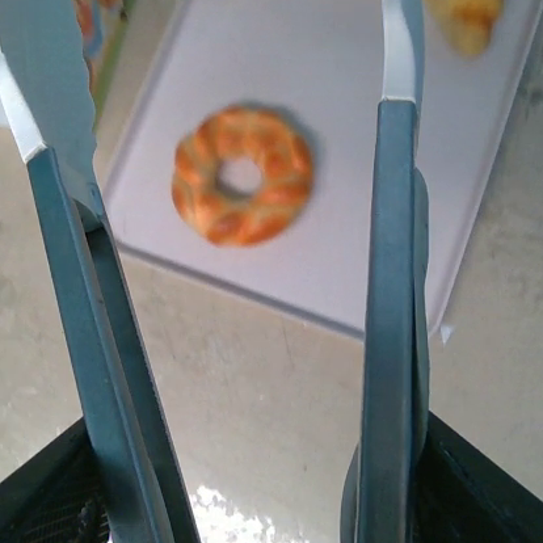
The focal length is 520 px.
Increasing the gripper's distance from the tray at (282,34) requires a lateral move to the left.
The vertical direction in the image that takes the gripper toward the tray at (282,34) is up.
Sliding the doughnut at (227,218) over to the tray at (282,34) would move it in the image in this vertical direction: up.
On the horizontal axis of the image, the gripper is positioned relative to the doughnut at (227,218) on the right.
